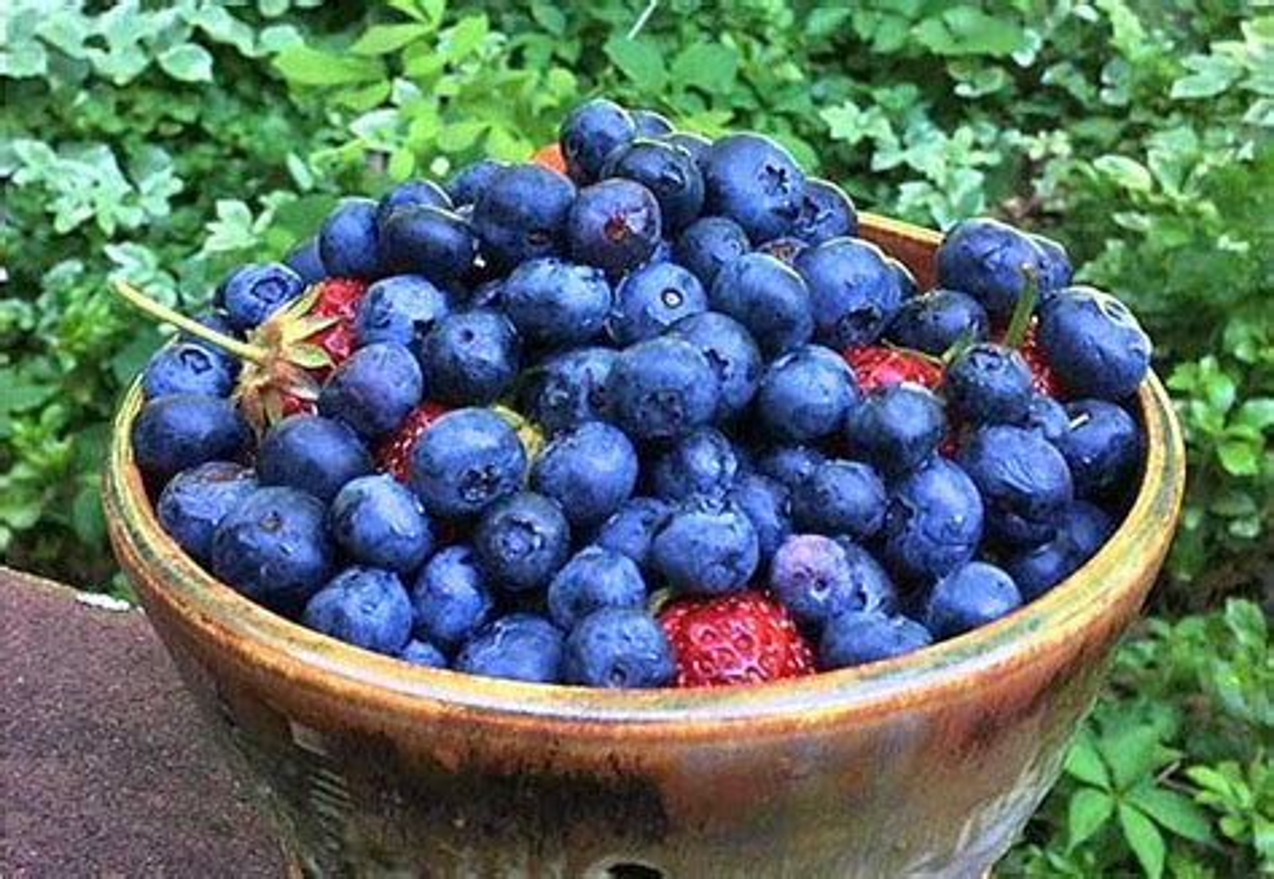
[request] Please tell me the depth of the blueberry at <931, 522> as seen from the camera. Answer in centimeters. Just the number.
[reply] 37
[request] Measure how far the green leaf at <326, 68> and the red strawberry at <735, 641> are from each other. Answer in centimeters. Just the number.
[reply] 40
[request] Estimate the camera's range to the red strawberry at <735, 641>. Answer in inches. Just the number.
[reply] 14
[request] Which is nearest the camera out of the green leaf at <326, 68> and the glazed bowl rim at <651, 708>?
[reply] glazed bowl rim
